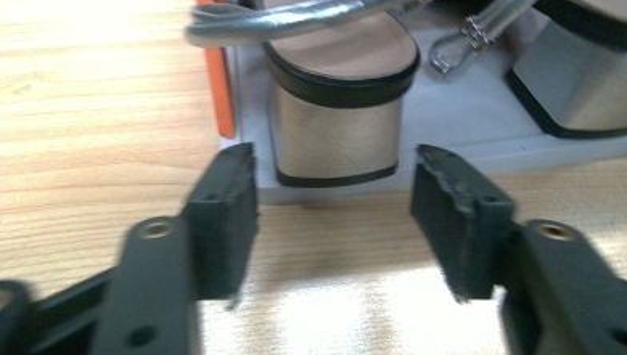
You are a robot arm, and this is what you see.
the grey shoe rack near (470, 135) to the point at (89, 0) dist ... 27.0 cm
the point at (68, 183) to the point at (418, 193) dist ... 15.1 cm
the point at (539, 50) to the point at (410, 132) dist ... 7.2 cm
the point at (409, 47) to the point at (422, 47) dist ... 10.1 cm
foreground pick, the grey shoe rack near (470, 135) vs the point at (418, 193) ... The point at (418, 193)
